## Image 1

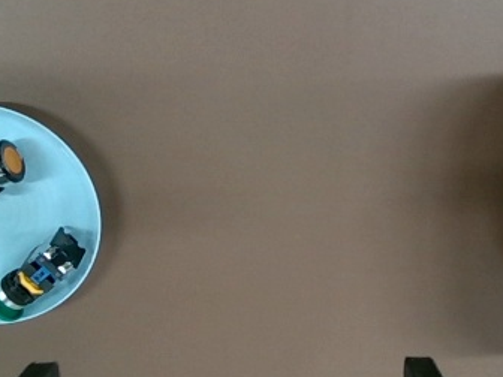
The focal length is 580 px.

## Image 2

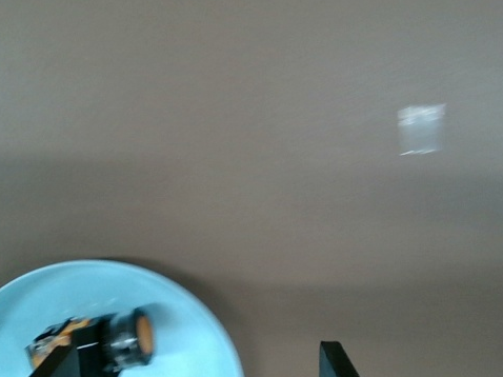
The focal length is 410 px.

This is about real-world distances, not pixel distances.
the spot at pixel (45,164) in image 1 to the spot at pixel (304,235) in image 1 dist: 220 millimeters.
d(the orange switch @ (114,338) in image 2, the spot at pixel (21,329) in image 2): 74 millimeters.
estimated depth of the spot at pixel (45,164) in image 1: 470 millimeters.
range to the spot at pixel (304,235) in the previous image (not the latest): 495 millimeters.
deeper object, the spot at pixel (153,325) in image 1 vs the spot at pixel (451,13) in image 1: The spot at pixel (153,325) in image 1.
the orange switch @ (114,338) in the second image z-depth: 232 millimeters.
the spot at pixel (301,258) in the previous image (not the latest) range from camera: 501 millimeters.
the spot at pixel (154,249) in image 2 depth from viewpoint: 261 millimeters.
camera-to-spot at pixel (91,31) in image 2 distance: 243 millimeters.
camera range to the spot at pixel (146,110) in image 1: 461 millimeters.
